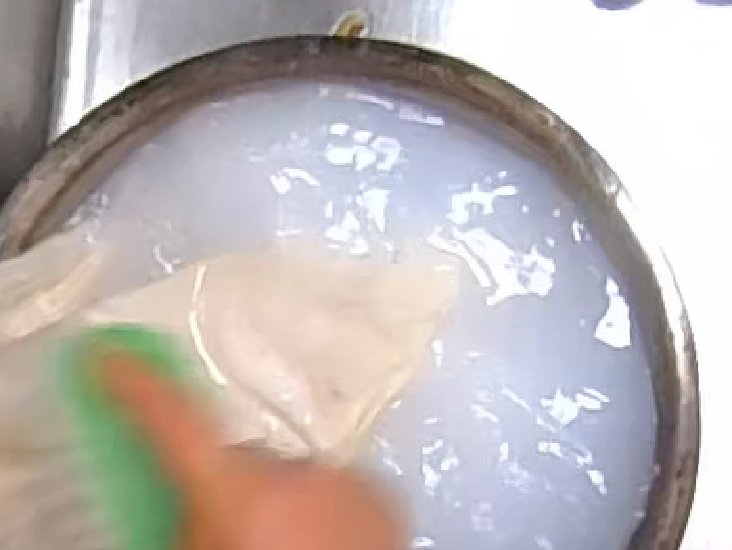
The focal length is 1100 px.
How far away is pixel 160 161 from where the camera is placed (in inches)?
21.67

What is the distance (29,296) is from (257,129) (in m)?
0.130

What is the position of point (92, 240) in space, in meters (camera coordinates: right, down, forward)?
(-0.131, -0.017, 0.551)

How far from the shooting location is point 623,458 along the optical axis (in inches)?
20.15

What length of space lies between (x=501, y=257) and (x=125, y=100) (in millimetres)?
197

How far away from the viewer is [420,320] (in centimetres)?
53.1

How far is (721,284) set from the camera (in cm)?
63.3

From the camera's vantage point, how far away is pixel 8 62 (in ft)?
1.937

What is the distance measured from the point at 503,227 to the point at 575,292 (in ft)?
0.158

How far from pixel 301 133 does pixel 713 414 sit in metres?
0.288

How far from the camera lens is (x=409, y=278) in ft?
1.752

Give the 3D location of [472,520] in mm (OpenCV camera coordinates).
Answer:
(50, 114, 516)

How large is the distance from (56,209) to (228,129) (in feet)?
0.297

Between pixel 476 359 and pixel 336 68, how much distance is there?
0.516ft

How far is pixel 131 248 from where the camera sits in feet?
1.820

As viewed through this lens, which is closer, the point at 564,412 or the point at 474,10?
the point at 564,412

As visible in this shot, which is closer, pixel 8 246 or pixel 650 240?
pixel 8 246

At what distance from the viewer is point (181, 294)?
0.533 metres

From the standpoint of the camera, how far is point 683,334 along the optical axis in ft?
1.700

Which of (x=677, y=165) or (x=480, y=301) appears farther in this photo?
(x=677, y=165)

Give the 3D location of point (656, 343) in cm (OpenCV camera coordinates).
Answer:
(13.9, 3.3, 52.0)
